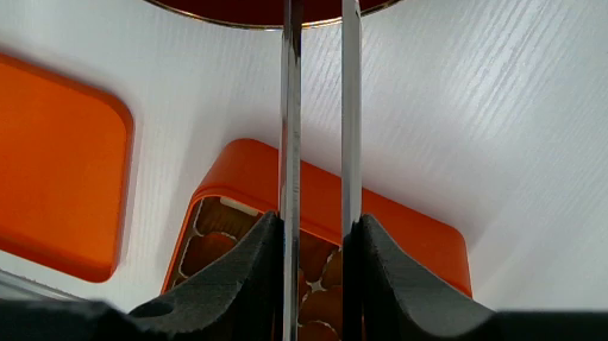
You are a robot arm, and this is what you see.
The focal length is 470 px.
Prompt: Which way must the orange lid at [38, 140] move to reach the metal tweezers at [290, 42], left or right?
Response: right

Prompt: Is a 30 centimeters forward movement of the gripper going to undershoot the orange lid at [38, 140] with the fingertips? Yes or no?
Response: no

Prompt: To reach where the orange lid at [38, 140] sits, must the metal tweezers at [290, 42] move closer to the camera or farther from the camera?
Response: farther

Prompt: Direction in the image for moving the metal tweezers at [290, 42] to the orange lid at [38, 140]? Answer up or down.
Response: down

